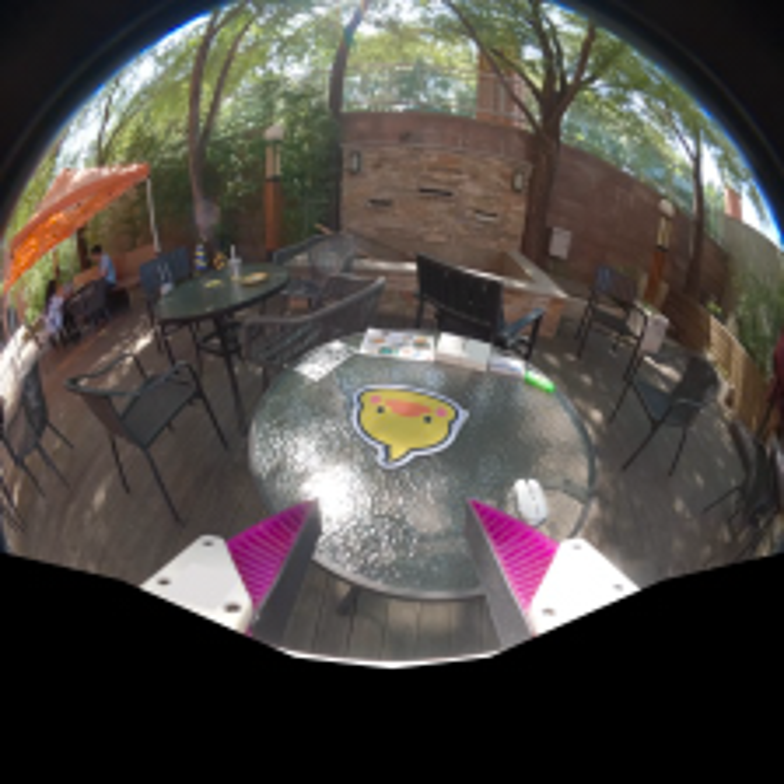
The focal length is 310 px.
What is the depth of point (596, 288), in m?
2.324
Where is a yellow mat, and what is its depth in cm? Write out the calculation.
Location: (407, 425)
Opposite edges: (355, 427), (460, 427)
Span in the image = 460 − 355 = 105 px
Physical span ≈ 22.3 cm
Depth = focal length × physical span ÷ span in the image = 310 × 22.3 ÷ 105 = 65.8 cm
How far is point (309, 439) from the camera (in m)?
0.588
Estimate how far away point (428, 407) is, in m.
0.690
